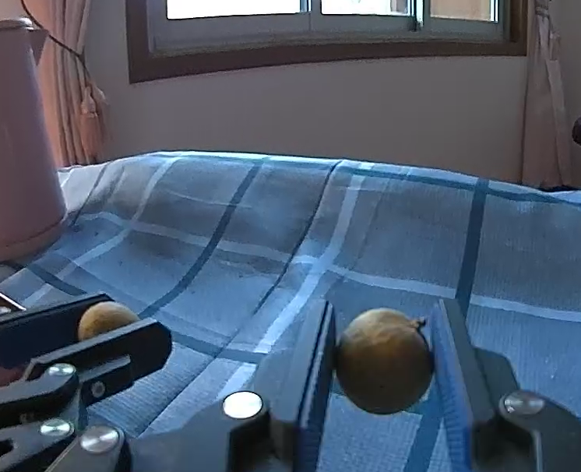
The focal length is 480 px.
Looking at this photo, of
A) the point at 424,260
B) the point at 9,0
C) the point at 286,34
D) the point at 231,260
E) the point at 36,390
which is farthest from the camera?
the point at 286,34

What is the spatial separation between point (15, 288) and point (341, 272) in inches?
10.73

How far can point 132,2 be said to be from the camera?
1.055 m

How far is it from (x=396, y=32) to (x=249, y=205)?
59.27 inches

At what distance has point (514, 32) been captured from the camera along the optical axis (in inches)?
77.26

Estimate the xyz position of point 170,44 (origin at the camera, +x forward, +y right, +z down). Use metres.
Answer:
(1.195, -0.343, -0.507)

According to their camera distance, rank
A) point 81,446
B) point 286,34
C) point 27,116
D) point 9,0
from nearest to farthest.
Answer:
point 81,446 → point 27,116 → point 9,0 → point 286,34

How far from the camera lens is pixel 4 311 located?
0.492ft

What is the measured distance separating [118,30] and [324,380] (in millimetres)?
1184

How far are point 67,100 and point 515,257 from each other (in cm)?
100.1

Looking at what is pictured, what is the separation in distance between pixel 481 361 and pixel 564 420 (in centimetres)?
2.4

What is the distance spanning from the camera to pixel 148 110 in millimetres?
1183

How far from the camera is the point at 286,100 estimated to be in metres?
1.406

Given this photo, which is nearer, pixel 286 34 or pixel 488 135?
pixel 286 34

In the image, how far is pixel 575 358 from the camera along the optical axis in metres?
0.236

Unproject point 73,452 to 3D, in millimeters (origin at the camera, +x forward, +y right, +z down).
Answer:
(71, -39, 38)

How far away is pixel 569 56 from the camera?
6.785 ft

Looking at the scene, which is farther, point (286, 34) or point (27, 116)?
point (286, 34)

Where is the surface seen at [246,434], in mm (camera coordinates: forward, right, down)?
(78, -9, 34)

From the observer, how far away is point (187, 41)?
1227mm

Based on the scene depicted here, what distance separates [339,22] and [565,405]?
5.001 ft

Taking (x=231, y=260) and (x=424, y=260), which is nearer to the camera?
(x=424, y=260)

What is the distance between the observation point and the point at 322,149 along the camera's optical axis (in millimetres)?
1542
